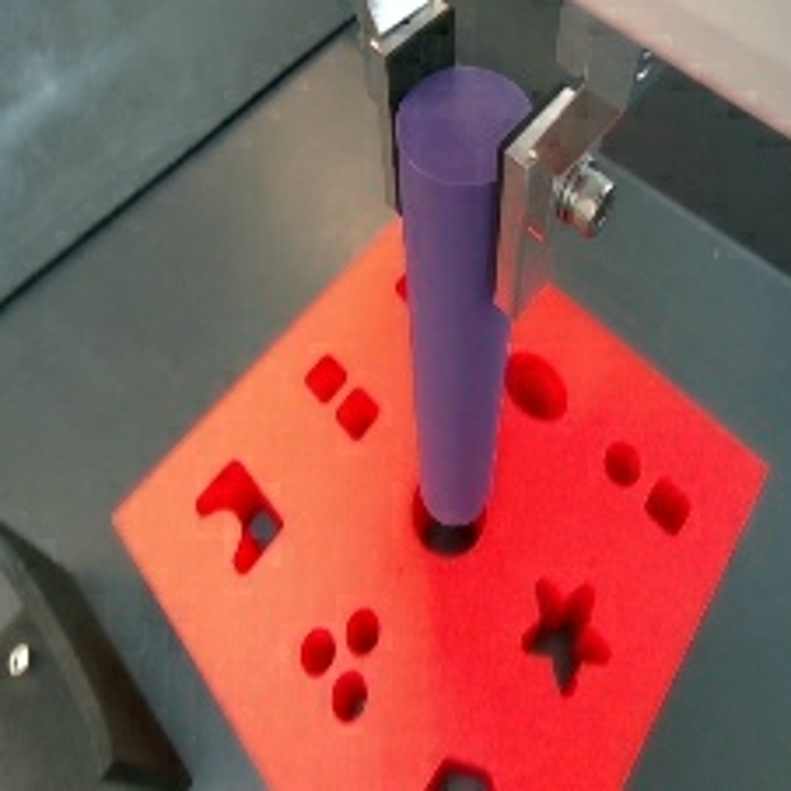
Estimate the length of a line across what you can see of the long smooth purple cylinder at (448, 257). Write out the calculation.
True span ≈ 13.0 cm
Edge pixels: (425, 500), (467, 68)
Apparent span = √((467 - 425)² + (500 - 68)²) = 434 px
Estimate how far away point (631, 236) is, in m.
0.397
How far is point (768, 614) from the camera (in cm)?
28.2
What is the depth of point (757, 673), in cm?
27.0
